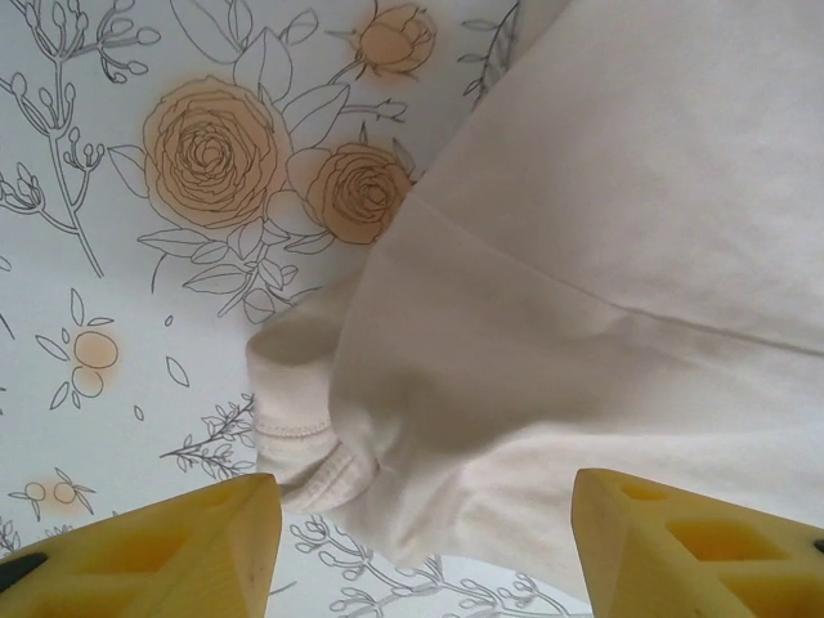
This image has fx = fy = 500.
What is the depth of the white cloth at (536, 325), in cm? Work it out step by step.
Physical size: about 14.6 cm
Edge pixels: (536, 43), (536, 576)
Apparent size = 576 - 43 = 533 px
Distance from the camera = focal length * physical size / apparent size = 500 * 14.6 / 533 = 13.7 cm
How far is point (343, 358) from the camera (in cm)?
13.5
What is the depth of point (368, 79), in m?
0.13
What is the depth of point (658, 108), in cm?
12.6
